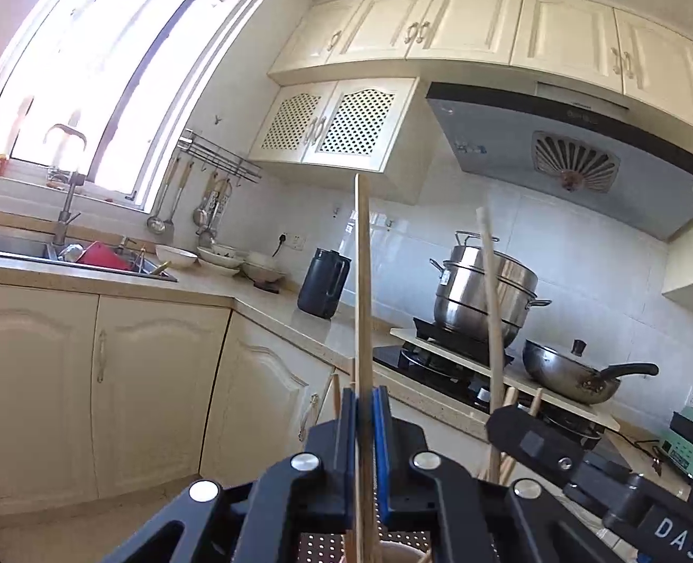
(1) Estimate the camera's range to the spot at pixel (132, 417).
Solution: about 67.7 centimeters
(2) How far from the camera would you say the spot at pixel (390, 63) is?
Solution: about 96.8 centimeters
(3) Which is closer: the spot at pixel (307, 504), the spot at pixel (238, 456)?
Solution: the spot at pixel (307, 504)
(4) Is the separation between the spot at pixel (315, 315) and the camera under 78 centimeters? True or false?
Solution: false
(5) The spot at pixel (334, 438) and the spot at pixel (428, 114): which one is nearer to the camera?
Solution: the spot at pixel (334, 438)
